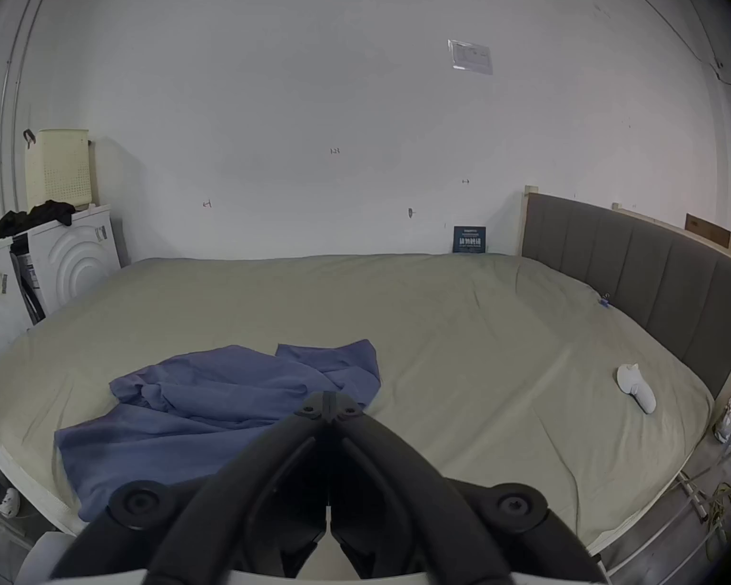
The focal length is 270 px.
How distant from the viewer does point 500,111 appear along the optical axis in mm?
1025

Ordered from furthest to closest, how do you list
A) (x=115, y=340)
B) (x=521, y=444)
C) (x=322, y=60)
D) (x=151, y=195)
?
(x=151, y=195), (x=322, y=60), (x=115, y=340), (x=521, y=444)

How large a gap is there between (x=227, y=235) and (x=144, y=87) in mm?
1005

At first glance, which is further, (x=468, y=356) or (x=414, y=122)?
(x=414, y=122)

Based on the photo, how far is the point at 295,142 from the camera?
1041 mm

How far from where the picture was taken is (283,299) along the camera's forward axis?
756mm

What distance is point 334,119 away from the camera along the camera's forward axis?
1.01 m

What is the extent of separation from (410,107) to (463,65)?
374 millimetres

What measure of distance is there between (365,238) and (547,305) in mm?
821

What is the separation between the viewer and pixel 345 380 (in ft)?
1.48

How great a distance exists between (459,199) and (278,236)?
0.88m

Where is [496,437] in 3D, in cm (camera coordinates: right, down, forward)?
(20.5, 22.1, 35.1)

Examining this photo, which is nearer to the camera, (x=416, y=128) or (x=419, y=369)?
(x=419, y=369)

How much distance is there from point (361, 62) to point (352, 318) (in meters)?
1.10

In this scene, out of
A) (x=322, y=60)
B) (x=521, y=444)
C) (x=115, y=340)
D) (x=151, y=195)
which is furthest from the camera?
(x=151, y=195)

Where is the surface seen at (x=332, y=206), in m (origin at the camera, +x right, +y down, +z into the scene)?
(-0.143, -0.386, 1.170)

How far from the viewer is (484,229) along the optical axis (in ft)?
4.14

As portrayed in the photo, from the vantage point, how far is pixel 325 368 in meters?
0.49

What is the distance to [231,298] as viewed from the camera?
0.75 m

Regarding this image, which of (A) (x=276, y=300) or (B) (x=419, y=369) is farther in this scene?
(A) (x=276, y=300)

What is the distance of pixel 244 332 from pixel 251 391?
8.99 inches

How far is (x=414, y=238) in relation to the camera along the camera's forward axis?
1.26 meters

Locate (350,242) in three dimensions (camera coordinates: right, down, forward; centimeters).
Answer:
(-6.6, -23.2, 124.2)
